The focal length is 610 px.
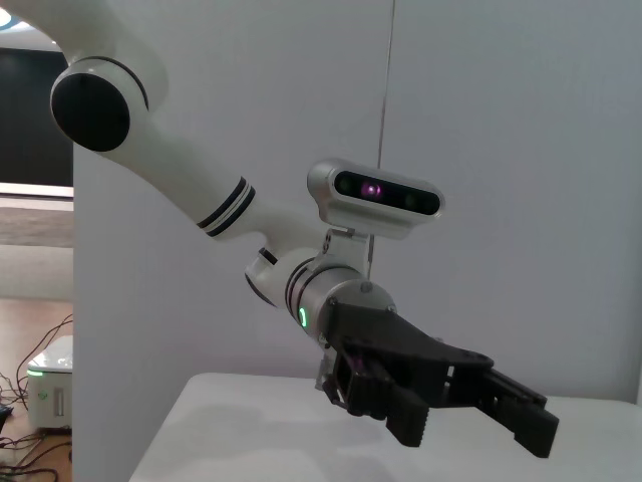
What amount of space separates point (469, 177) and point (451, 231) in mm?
71

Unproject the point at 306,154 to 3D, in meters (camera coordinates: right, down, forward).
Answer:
(-0.026, -0.109, 0.746)

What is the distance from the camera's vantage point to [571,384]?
2.655 feet

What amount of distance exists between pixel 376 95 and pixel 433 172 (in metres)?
0.117

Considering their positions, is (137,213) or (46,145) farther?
(46,145)

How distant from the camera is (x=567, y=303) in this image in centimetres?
79.1

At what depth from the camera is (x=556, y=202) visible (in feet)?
2.523

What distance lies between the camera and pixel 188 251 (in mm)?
763

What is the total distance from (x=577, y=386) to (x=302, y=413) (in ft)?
1.243

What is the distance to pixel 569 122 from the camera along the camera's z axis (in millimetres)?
752

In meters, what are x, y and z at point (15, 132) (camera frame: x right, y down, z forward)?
(-2.298, -0.817, 4.516)

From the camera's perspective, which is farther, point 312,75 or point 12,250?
point 12,250

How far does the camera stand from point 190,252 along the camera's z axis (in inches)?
30.06

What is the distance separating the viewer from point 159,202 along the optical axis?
0.751 metres

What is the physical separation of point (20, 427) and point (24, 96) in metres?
3.289

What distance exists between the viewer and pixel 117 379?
790 mm

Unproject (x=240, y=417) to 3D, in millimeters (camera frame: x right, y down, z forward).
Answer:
(-95, 190, 664)

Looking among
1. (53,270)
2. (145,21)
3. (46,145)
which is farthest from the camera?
(46,145)

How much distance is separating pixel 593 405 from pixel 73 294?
2.211 feet

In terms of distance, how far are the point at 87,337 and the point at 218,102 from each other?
0.341 meters

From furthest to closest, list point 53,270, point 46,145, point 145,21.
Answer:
point 46,145 → point 53,270 → point 145,21

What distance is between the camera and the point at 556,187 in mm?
766

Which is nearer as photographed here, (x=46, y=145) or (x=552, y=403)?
(x=552, y=403)
